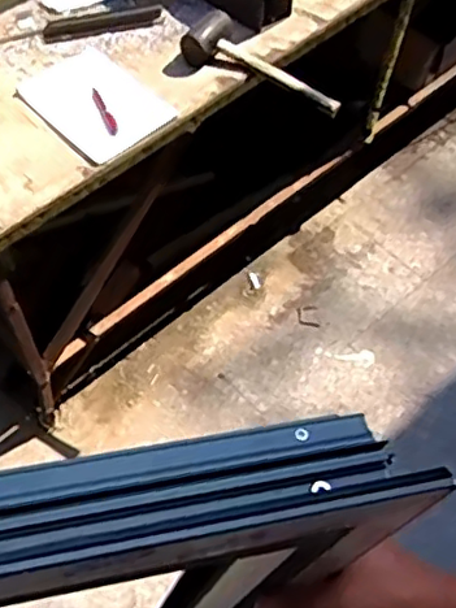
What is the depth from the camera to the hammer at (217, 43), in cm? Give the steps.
Opposite edges: (204, 16), (334, 117)
True size across the view ≈ 28.4 cm
Size in pixels = √((334 − 204)² + (117 − 16)²) = 165 px
Focal length ≈ 730 px
Depth = focal length × true size / size in pixels = 730 × 28.4 / 165 = 125.6 cm
